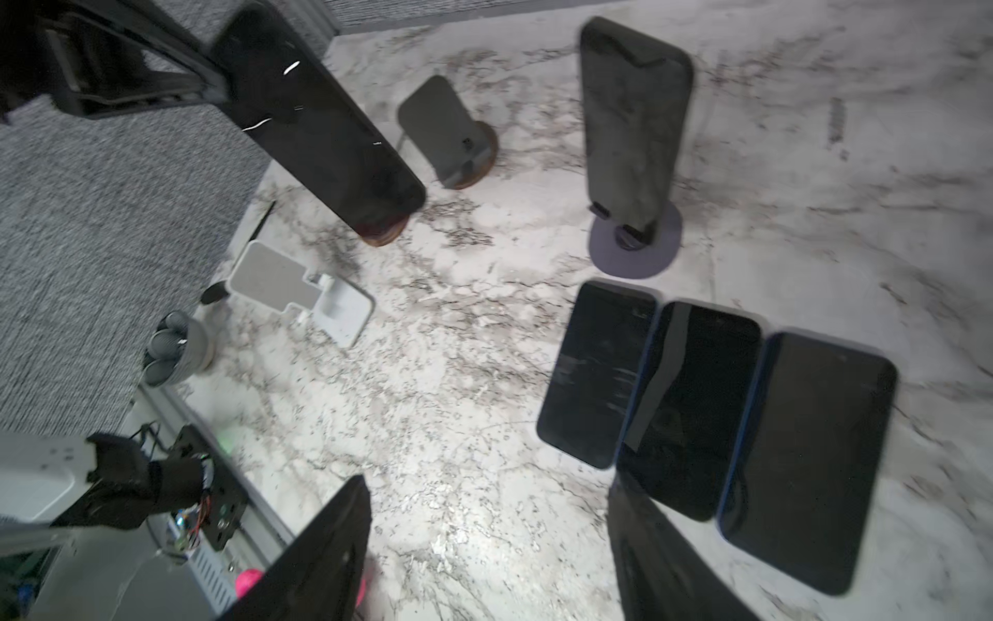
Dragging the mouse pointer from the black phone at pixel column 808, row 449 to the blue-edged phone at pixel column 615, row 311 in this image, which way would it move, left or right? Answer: Left.
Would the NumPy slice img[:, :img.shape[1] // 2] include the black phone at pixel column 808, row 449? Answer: No.
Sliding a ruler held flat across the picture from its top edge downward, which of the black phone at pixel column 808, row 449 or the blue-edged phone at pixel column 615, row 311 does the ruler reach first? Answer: The blue-edged phone.
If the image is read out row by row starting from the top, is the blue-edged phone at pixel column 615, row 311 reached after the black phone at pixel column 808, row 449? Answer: No.
